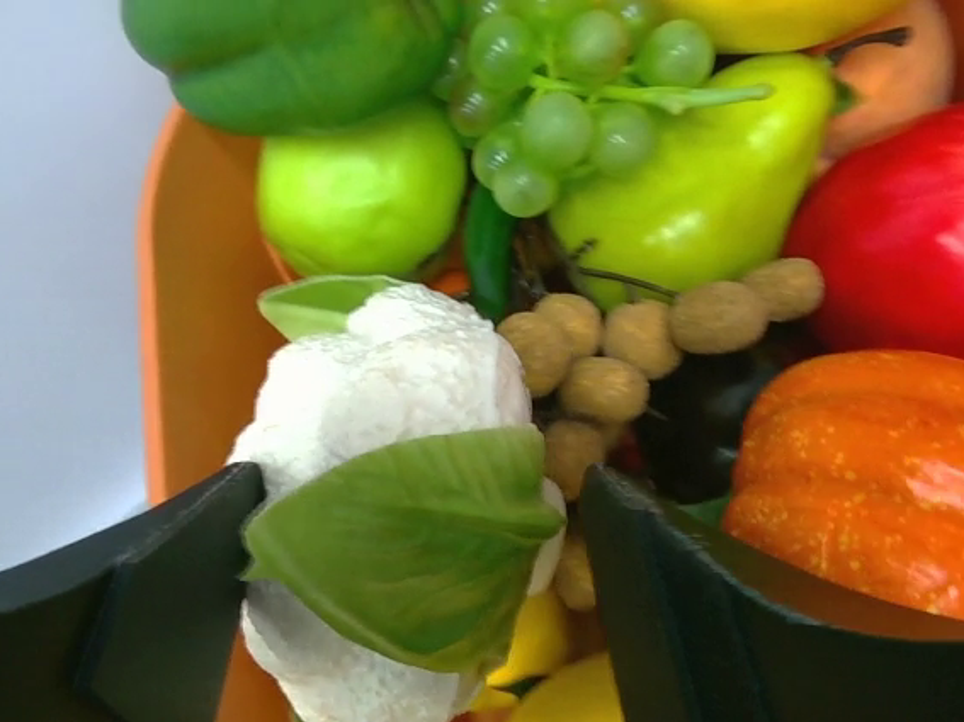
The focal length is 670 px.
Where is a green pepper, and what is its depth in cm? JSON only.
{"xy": [254, 67], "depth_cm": 17.7}
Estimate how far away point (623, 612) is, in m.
0.123
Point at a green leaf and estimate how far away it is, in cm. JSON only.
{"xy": [408, 547], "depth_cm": 11.5}
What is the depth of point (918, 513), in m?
0.104
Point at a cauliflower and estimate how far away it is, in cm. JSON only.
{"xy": [417, 366], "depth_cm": 13.5}
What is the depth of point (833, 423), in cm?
12.1
